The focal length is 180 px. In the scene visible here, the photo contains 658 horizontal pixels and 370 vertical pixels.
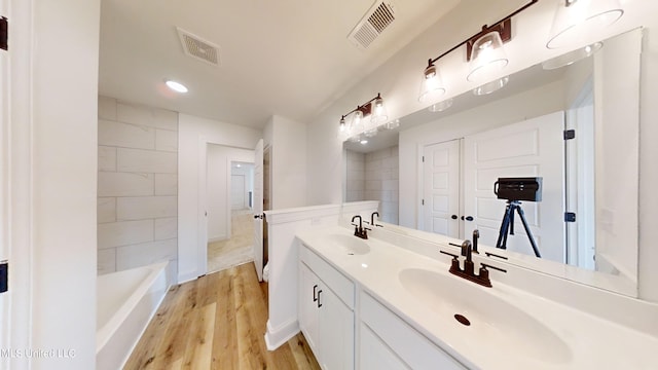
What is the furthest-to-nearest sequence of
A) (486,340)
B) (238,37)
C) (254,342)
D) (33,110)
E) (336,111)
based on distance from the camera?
(336,111), (254,342), (238,37), (33,110), (486,340)

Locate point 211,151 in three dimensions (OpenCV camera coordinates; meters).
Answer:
(-2.75, -0.78, 4.25)

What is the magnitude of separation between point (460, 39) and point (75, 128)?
6.55 feet

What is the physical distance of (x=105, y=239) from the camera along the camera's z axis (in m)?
2.08

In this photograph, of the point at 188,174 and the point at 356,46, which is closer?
the point at 356,46

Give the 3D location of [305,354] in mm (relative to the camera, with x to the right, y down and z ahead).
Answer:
(-180, 1315, 1412)

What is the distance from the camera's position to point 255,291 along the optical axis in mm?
2215

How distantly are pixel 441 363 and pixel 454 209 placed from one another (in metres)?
0.78

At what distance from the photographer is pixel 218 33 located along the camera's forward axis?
120 cm

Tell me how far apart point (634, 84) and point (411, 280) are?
3.44 feet

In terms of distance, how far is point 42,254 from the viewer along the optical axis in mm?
710

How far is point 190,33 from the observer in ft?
3.95

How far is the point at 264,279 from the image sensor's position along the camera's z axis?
2.38 m

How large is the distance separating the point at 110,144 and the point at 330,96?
2.60m

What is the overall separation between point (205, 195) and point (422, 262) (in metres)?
2.87

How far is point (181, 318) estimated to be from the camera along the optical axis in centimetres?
177

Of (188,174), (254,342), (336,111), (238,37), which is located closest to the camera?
(238,37)

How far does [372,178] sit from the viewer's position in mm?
1583

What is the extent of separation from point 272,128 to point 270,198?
37.3 inches

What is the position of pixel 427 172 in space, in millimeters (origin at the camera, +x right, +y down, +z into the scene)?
(649, -85, 1200)

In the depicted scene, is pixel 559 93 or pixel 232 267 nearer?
pixel 559 93

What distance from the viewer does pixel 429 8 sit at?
3.42 ft
